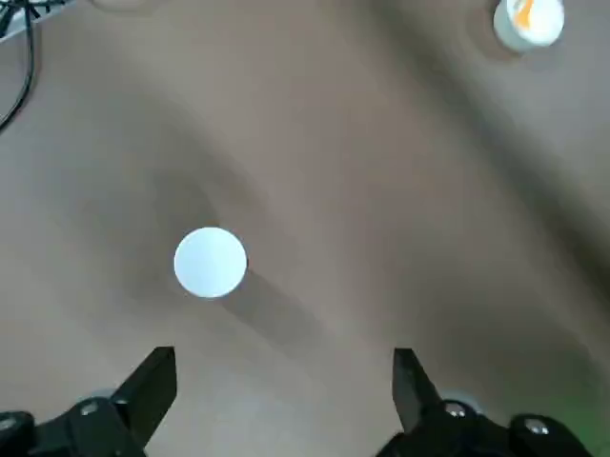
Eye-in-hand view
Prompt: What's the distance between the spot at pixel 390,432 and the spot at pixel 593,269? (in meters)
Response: Straight line: 0.473 m.

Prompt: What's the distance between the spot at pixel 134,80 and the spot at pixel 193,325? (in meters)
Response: Straight line: 0.327 m.

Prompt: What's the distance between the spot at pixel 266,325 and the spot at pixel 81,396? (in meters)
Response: Straight line: 0.227 m.

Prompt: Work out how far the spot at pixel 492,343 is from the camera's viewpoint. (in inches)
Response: Depth: 22.9 in.

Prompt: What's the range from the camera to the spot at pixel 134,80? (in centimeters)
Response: 47.9 cm from the camera.

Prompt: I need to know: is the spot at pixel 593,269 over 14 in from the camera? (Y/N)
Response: Y

